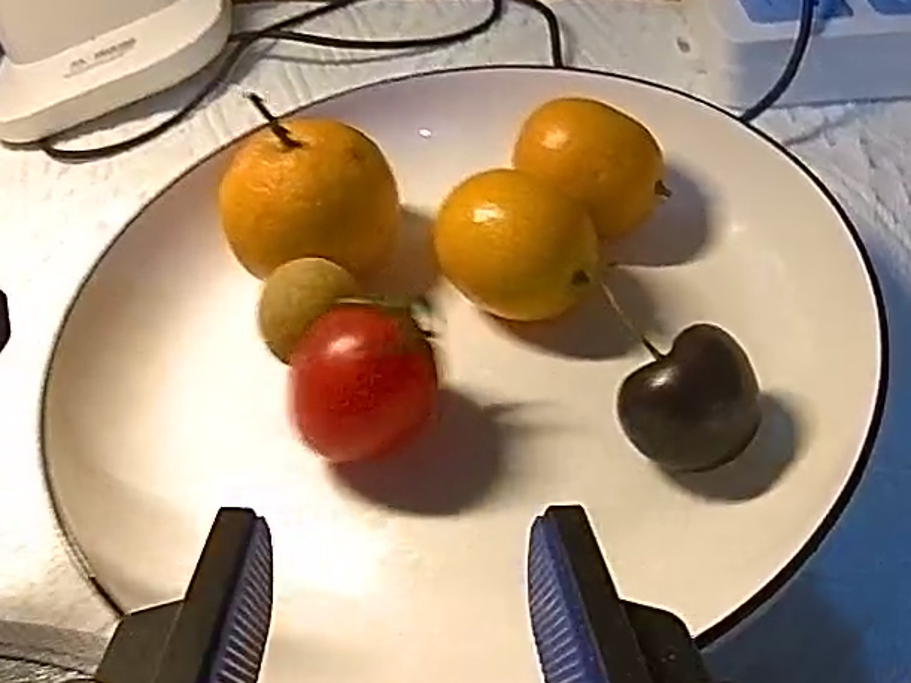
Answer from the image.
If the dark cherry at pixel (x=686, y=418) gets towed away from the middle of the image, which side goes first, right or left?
Right
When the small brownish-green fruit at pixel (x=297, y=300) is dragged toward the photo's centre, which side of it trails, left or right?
Left
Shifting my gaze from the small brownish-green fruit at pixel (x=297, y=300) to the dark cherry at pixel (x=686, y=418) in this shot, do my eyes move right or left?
Right
